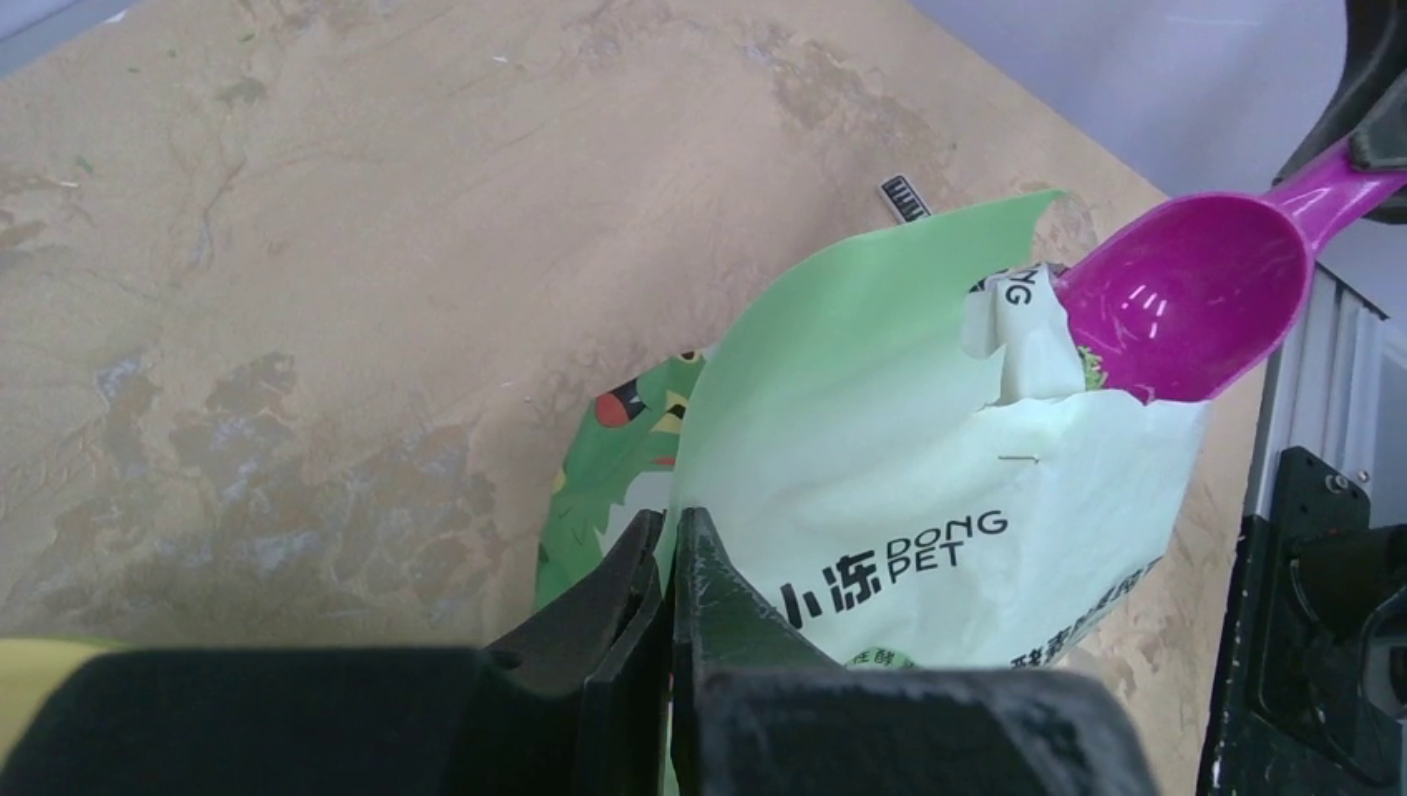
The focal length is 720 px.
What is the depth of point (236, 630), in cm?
28.0
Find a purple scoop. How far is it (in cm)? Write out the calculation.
Location: (1185, 297)
Endpoints: (1192, 196), (1291, 325)
Span in the image = √((1291 - 1192)² + (325 - 196)²) = 163 px
Real span ≈ 5.2 cm
Distance from the camera = focal length · real span / span in the image = 720 · 5.2 / 163 = 23.0 cm
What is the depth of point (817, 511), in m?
0.164
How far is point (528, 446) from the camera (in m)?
0.342
